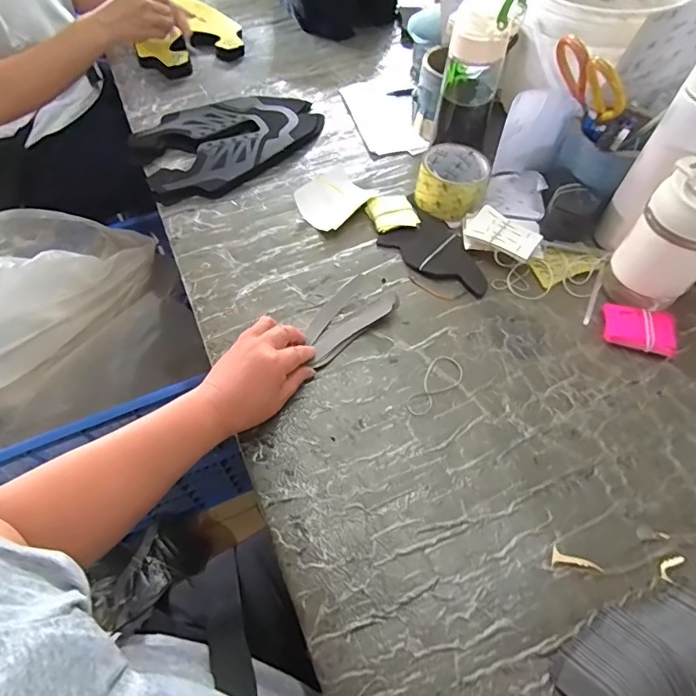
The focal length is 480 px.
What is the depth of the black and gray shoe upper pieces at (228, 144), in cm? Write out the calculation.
Edge pixels: (141, 159), (321, 113)
True size ≈ 29.8 cm
Size in pixels = √((321 − 141)² + (159 − 113)²) = 186 px
Distance = focal length × true size ÷ size in pixels = 480 × 29.8 ÷ 186 = 76.9 cm
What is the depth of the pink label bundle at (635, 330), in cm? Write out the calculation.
Edge pixels: (603, 325), (677, 336)
True size ≈ 8.2 cm
Size in pixels = √((677 − 603)² + (336 − 325)²) = 75 px
Distance = focal length × true size ÷ size in pixels = 480 × 8.2 ÷ 75 = 52.5 cm
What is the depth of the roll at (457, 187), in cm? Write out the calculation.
Edge pixels: (451, 143), (451, 223)
True size ≈ 10.9 cm
Size in pixels = 223 − 143 = 80 px
Distance = focal length × true size ÷ size in pixels = 480 × 10.9 ÷ 80 = 65.4 cm
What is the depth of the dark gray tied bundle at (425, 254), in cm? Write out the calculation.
Edge pixels: (379, 235), (487, 289)
True size ≈ 15.6 cm
Size in pixels = √((487 − 379)² + (289 − 235)²) = 121 px
Distance = focal length × true size ÷ size in pixels = 480 × 15.6 ÷ 121 = 61.9 cm
